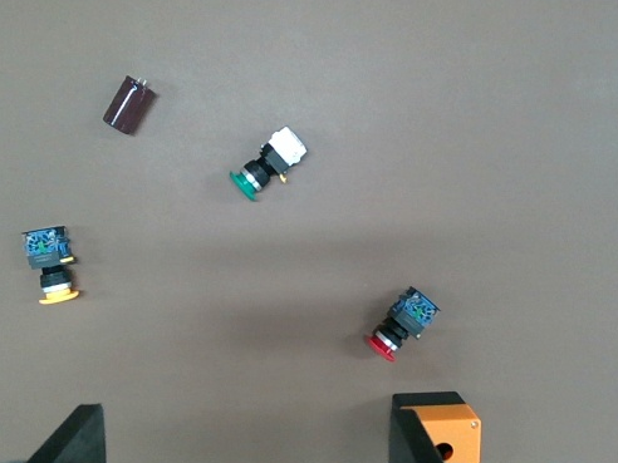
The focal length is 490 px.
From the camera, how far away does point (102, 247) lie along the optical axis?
51.2cm

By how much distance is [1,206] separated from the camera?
1.637 ft

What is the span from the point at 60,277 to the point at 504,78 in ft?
1.654

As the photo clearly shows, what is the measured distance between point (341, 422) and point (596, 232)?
1.160 feet

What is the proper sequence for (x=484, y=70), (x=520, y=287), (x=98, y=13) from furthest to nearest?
1. (x=520, y=287)
2. (x=484, y=70)
3. (x=98, y=13)

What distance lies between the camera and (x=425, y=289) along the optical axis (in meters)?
0.542

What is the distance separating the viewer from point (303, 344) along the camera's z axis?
542 millimetres

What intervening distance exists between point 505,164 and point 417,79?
0.131 meters

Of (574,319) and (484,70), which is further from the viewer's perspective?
(574,319)

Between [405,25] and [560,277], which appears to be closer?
[405,25]

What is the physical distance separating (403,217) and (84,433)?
437 mm

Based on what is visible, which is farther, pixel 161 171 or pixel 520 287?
pixel 520 287

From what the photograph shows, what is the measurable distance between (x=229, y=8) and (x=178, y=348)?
0.364 m

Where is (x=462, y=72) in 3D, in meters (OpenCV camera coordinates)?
(0.158, -0.164, 0.512)

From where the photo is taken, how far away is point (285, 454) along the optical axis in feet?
1.835

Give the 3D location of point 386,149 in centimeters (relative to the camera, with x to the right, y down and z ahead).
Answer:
(8.1, -8.5, 51.8)

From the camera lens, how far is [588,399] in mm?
574

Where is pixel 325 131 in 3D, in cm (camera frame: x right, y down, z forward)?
(1.7, -10.4, 51.0)

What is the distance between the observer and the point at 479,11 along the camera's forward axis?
0.505 metres

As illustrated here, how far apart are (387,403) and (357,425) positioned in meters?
0.044

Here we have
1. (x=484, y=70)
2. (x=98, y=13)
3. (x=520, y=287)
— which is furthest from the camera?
(x=520, y=287)

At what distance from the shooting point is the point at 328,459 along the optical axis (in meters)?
0.564

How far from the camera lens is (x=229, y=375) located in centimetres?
54.2
